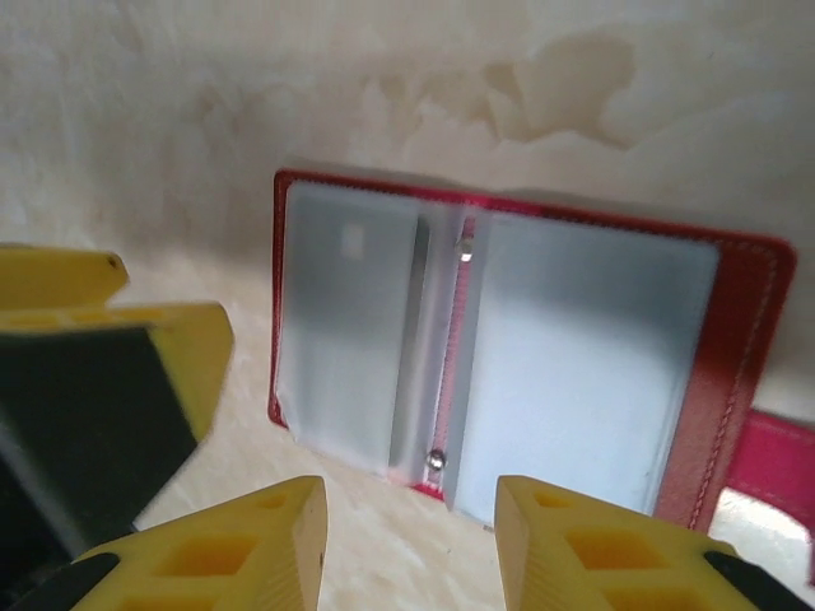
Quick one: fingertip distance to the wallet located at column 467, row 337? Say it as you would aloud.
seven centimetres
